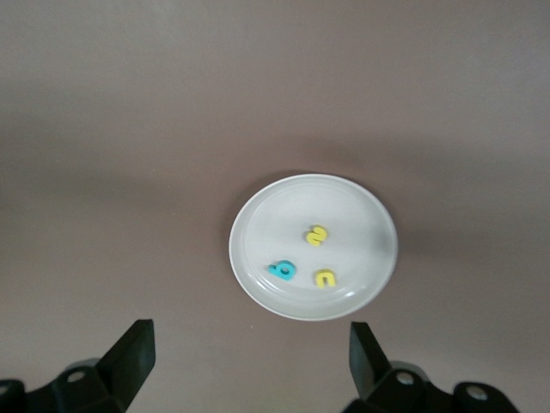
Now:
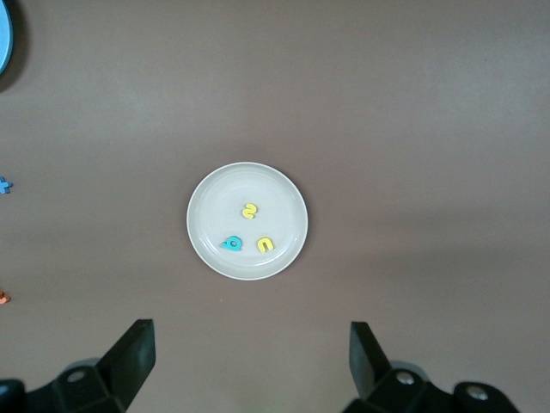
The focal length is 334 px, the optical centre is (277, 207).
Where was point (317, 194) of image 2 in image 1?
[411, 231]
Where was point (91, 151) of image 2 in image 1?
[106, 111]
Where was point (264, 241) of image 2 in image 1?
[325, 275]
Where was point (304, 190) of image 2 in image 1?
[397, 223]
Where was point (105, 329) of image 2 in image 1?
[102, 332]
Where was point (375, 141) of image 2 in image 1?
[516, 178]
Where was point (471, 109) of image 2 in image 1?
out of view
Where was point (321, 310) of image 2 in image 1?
hidden
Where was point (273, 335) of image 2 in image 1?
[306, 374]
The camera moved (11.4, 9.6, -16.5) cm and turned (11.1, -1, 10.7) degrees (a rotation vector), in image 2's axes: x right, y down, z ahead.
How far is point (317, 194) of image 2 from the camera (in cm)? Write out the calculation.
Match in image 1: (411, 231)
Lens distortion: small
Corrected for the turn = (411, 231) rotated by (-11.1, 1, -10.7) degrees = (430, 271)
Shift in x = 430 − 317 = 113 px
Pixels from centre = 430 − 277 = 153 px
Depth = (focal length × move right − pixels from centre × move ahead) ÷ shift = (334 × 11.4 − 153 × (-16.5)) ÷ 113 = (3807.6 − (-2524.5)) ÷ 113 = 6332.1 ÷ 113 = 56.0 cm
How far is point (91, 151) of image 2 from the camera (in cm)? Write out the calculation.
Match in image 1: (106, 111)
Lens distortion: small
Corrected for the turn = (106, 111) rotated by (-11.1, 1, -10.7) degrees = (109, 210)
Shift in y = 210 − 151 = 59 px
Pixels from centre = 210 − 207 = 3 px
Depth = (focal length × move down − pixels from centre × move ahead) ÷ shift = (334 × 9.6 − 3 × (-16.5)) ÷ 59 = (3206.4 − (-49.5)) ÷ 59 = 3255.9 ÷ 59 = 55.2 cm
